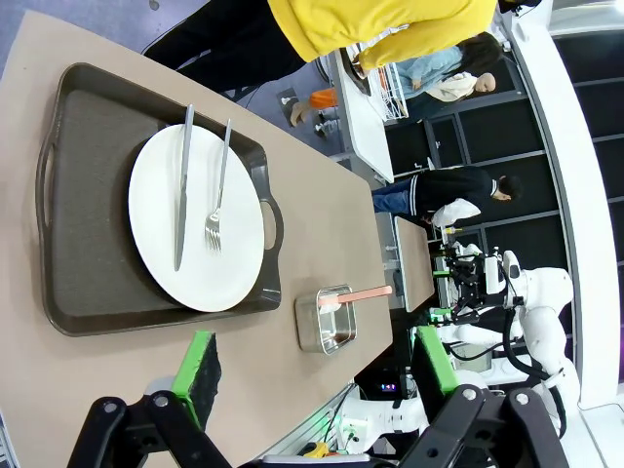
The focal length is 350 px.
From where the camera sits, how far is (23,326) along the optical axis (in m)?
0.237

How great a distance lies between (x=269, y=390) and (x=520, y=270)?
1.876ft

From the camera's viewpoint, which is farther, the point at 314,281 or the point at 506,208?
the point at 506,208

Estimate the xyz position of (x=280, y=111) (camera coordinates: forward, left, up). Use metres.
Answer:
(2.523, 0.230, 0.953)

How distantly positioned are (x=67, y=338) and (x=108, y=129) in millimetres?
239

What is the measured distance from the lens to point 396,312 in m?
2.115

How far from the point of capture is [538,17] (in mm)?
2857

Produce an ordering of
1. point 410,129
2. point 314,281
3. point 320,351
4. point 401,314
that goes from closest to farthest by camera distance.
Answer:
point 320,351, point 314,281, point 401,314, point 410,129

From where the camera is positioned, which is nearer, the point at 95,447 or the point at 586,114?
the point at 95,447

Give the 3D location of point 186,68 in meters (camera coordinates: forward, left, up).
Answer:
(1.082, 0.432, 0.593)

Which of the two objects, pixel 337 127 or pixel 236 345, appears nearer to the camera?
pixel 236 345

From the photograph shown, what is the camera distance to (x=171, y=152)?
42.3 cm

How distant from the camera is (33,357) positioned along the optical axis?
9.39 inches

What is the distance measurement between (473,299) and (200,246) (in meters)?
0.589

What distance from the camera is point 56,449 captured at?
0.745 feet

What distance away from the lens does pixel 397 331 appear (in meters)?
2.119

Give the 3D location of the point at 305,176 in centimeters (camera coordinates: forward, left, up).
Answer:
(80.6, 1.3, 14.3)

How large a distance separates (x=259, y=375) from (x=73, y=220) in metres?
0.364

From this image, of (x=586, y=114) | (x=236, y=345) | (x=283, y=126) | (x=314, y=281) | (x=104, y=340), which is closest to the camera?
(x=104, y=340)

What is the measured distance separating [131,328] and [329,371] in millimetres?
517

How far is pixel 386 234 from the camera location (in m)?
2.037

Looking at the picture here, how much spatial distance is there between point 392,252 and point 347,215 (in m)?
1.077

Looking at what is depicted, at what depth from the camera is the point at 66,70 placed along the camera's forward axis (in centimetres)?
27.7
